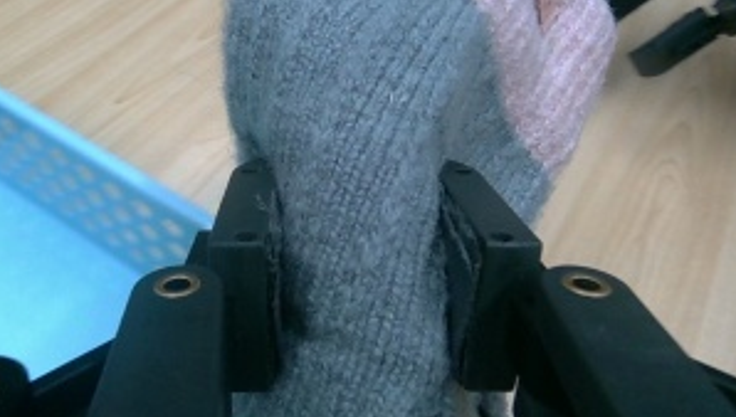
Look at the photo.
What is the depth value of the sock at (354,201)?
8.7cm.
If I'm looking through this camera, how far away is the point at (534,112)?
12.6cm.
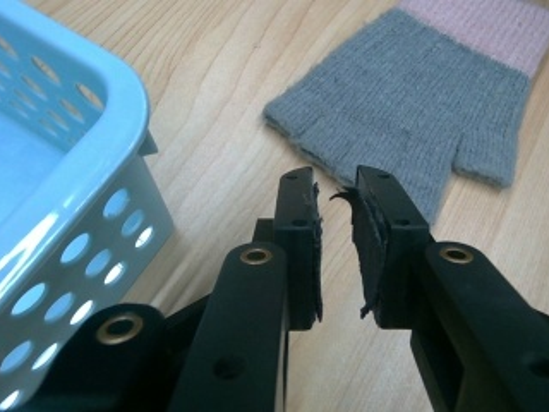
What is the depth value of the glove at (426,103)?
17.8cm.
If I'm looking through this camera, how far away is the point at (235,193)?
16.5cm.
